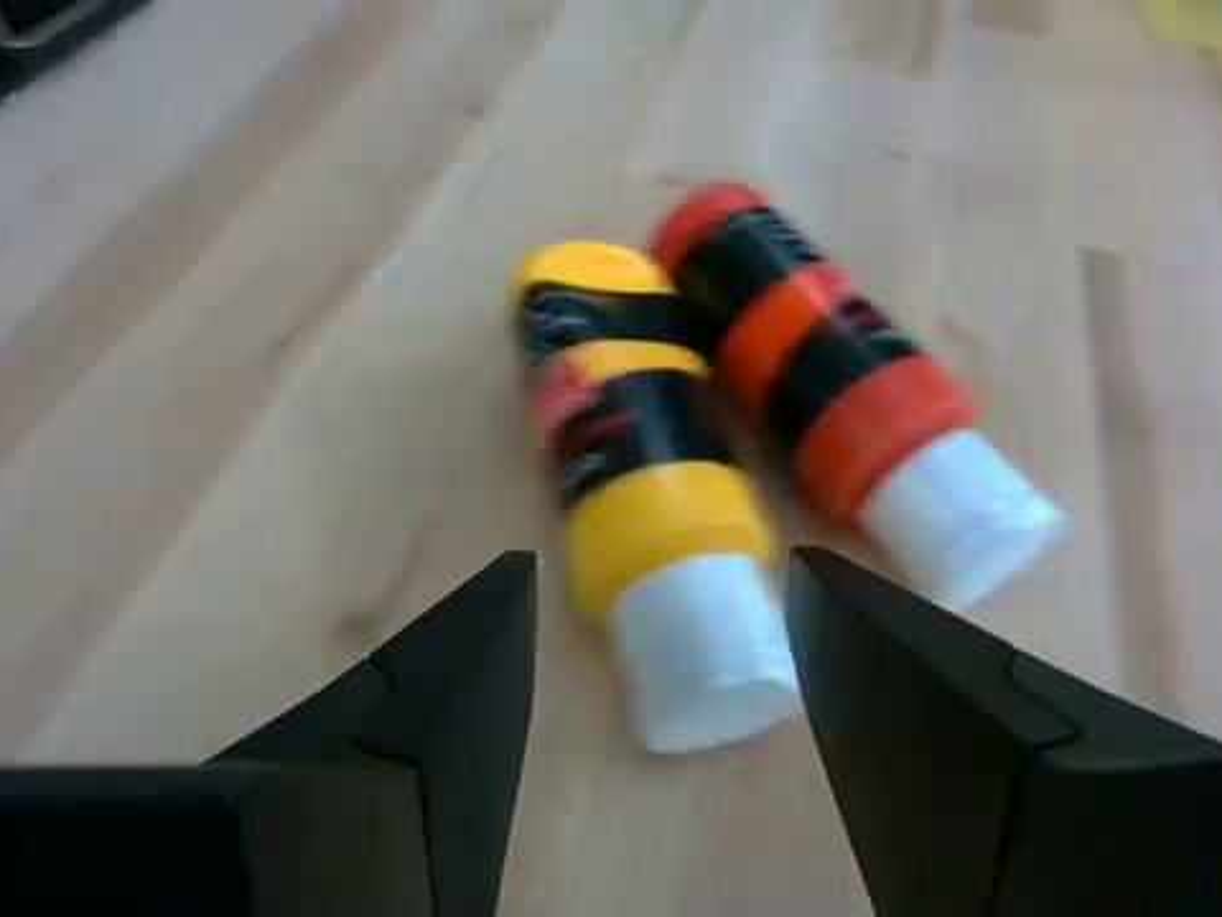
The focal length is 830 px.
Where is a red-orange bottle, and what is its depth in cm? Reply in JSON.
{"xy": [856, 398], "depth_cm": 15.3}
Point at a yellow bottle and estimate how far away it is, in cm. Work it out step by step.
Position in the image: (670, 546)
Endpoints: (565, 509), (739, 473)
Size in pixels = √((739 − 565)² + (509 − 473)²) = 178 px
True size ≈ 3.0 cm
Distance = focal length × true size ÷ size in pixels = 830 × 3.0 ÷ 178 = 14.0 cm
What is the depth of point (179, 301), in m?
0.202
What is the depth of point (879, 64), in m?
0.293
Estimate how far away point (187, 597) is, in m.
0.153
